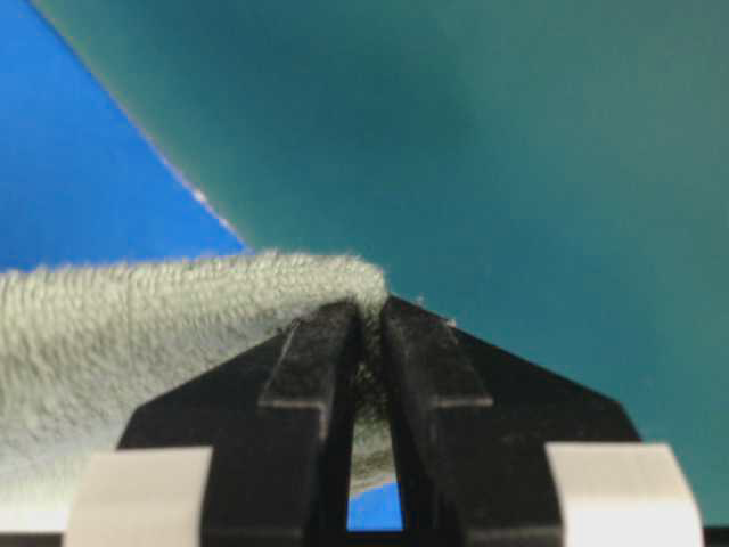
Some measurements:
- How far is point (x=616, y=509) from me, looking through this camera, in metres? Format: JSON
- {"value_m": 0.074}
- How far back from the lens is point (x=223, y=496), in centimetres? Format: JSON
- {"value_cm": 7.6}
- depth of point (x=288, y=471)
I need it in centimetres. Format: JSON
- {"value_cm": 7.8}
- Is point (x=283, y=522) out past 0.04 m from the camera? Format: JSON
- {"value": true}
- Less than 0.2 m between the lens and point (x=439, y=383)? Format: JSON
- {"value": true}
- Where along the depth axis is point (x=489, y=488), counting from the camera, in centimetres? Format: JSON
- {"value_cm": 7.7}
